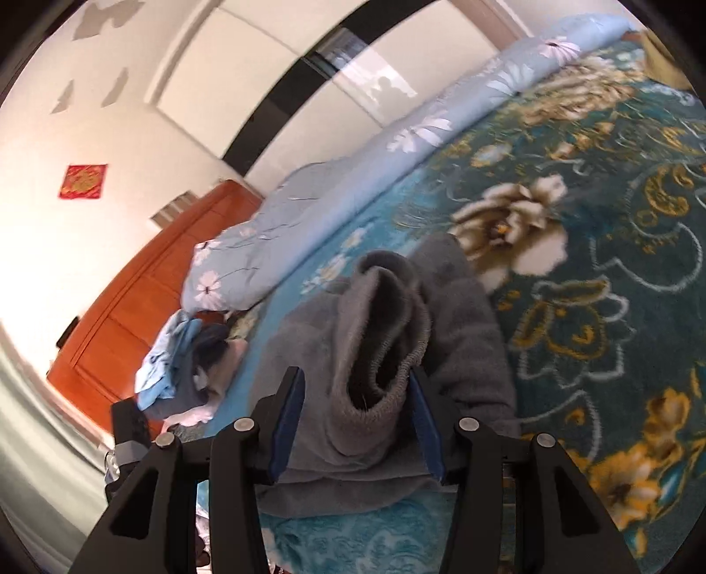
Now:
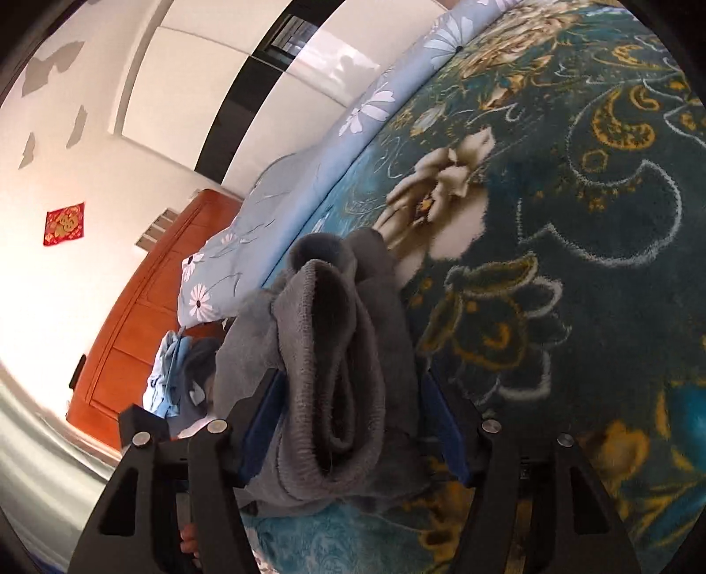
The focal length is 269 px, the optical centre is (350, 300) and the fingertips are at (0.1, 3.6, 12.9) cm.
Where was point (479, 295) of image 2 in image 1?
[566, 304]
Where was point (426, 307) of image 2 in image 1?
[516, 311]
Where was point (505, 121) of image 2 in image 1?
[574, 173]
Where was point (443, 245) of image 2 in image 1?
[526, 264]
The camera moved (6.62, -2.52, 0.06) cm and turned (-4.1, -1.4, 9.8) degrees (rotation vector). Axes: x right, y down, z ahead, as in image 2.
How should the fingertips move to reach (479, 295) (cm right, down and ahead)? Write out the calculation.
Match in image 1: (566, 304)
Lens distortion: too large to triangulate
Depth ≈ 11.6 cm
Right of the camera ≈ 6.0 cm
Down from the camera ≈ -0.2 cm
Offset = (right, down, depth) - fingertips = (6.0, -0.2, 11.6) - (0.1, 3.6, 12.9) = (5.9, -3.8, -1.3) cm
Between the fingers? no
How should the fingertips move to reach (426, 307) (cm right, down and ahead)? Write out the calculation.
Match in image 1: (516, 311)
Lens distortion: too large to triangulate
Depth ≈ 14.5 cm
Right of the camera = (x - centre x) * depth / focal length = (426 - 350) * 14.5 / 269 = 4.1 cm
Down from the camera = (y - centre y) * depth / focal length = (307 - 300) * 14.5 / 269 = 0.4 cm
Offset = (right, down, depth) - fingertips = (4.1, 0.4, 14.5) - (0.1, 3.6, 12.9) = (4.0, -3.2, 1.6) cm
Between the fingers? no
